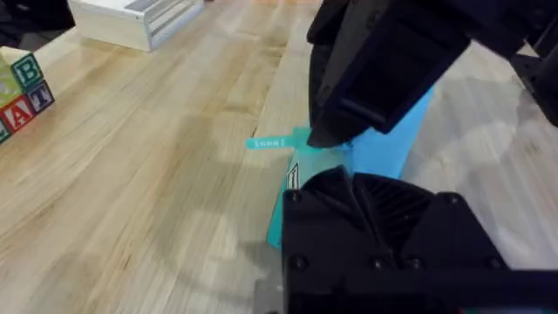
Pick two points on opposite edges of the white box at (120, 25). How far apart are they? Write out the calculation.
Actual size ≈ 16.3 cm
Opposite edges: (77, 25), (183, 25)
Size in the image = 183 − 77 = 106 px
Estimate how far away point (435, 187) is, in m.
0.330
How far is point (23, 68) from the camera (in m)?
0.310
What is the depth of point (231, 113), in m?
0.386
